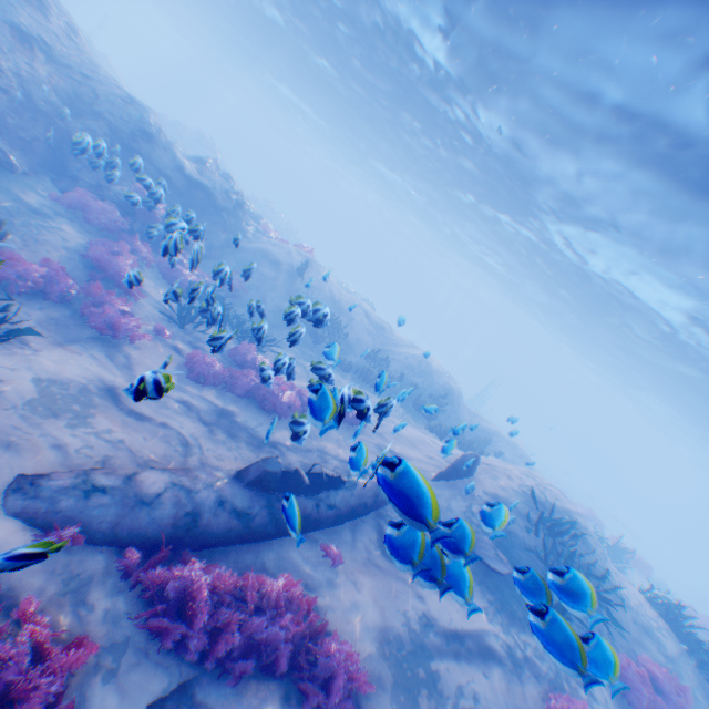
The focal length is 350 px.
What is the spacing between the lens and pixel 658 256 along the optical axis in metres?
14.6

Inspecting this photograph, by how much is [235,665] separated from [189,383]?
20.7 ft

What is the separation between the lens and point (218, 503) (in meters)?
5.92

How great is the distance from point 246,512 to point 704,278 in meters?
18.1

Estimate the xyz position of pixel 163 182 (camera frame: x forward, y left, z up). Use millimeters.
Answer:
(9938, 5357, 4829)

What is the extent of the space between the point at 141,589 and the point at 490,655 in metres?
6.24

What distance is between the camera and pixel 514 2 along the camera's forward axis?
9422 millimetres

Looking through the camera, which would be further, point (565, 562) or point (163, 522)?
point (565, 562)

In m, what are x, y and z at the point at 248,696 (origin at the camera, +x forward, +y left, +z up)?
(4.51, 1.35, -4.35)

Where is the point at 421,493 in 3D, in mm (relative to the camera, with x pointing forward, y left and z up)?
(3131, -592, -1228)

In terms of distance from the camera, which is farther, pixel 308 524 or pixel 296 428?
pixel 308 524

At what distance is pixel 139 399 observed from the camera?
2.67 meters

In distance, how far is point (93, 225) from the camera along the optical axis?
1088 cm

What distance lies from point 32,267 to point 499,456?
20.0 metres

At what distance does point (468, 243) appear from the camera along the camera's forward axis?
3603cm

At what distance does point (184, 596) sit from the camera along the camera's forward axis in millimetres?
4723

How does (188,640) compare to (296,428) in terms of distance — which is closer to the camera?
(188,640)

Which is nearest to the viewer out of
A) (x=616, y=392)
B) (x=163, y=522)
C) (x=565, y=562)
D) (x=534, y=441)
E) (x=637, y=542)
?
(x=163, y=522)

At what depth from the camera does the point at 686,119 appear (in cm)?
881

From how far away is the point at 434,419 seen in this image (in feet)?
57.4

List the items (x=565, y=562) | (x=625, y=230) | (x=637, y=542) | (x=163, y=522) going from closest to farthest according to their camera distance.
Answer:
(x=163, y=522)
(x=565, y=562)
(x=625, y=230)
(x=637, y=542)

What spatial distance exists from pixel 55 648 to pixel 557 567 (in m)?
5.42

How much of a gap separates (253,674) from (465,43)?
17290 millimetres
